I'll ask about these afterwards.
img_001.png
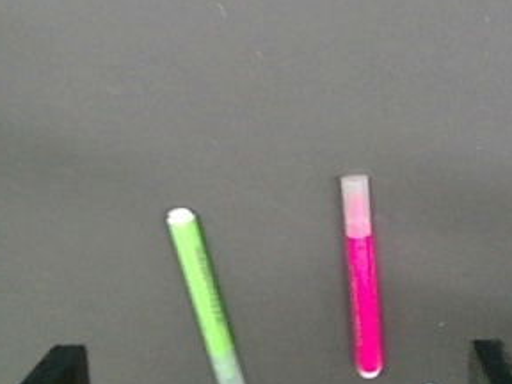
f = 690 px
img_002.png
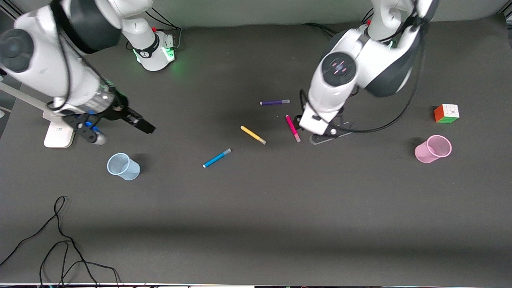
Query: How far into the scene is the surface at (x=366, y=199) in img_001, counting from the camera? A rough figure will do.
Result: About 41 cm from the camera.
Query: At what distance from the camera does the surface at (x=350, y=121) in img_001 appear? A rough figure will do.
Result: Approximately 40 cm.
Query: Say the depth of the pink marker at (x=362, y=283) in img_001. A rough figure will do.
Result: Its depth is about 42 cm.
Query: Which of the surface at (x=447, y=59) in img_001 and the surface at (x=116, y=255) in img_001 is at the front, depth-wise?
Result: Should be the surface at (x=447, y=59) in img_001.
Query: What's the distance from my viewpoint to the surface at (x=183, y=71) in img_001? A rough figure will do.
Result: 40 cm or so.
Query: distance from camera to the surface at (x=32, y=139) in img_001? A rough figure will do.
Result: 43 cm from the camera.
